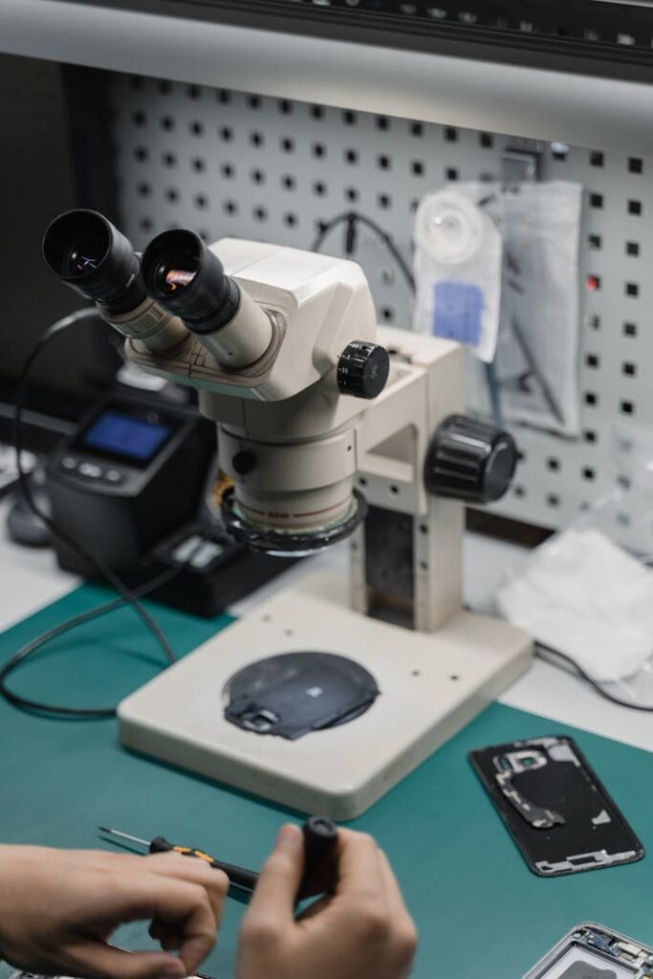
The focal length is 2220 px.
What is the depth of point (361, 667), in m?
1.47
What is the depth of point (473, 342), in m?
1.56
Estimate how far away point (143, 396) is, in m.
1.65
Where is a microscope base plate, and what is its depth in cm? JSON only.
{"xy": [351, 748], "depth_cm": 139.2}
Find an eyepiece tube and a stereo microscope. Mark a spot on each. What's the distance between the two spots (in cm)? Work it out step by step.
Eyepiece tube: at (109, 278), depth: about 119.5 cm
Stereo microscope: at (309, 494), depth: about 130.9 cm
Gap in the image plane: about 15.8 cm
Depth gap = 130.9 - 119.5 = 11.4 cm
Distance = sqrt(gap in the image plane^2 + depth gap^2) = sqrt(15.8^2 + 11.4^2) = 19.5 cm
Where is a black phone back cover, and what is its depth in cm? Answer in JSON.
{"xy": [555, 806], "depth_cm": 136.6}
